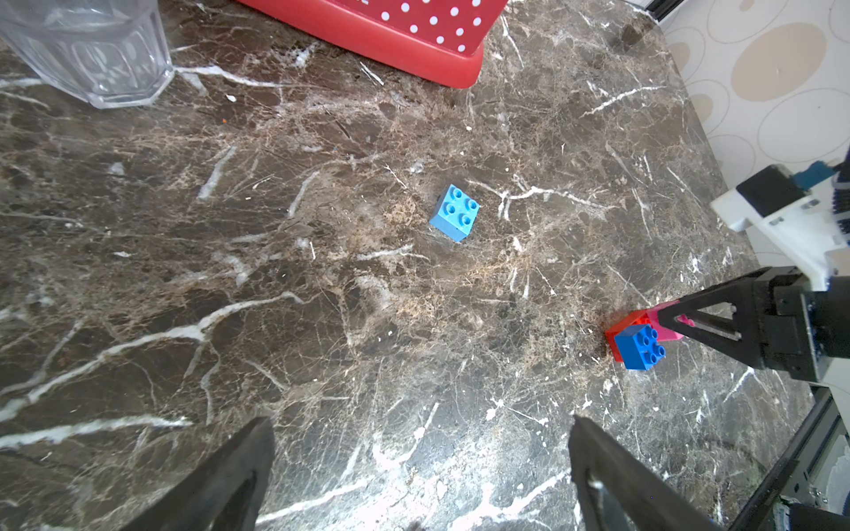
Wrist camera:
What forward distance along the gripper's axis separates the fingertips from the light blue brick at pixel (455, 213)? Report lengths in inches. 7.0 inches
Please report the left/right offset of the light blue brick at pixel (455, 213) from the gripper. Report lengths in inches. Right: 1.1 inches
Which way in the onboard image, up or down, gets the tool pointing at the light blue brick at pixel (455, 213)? Up
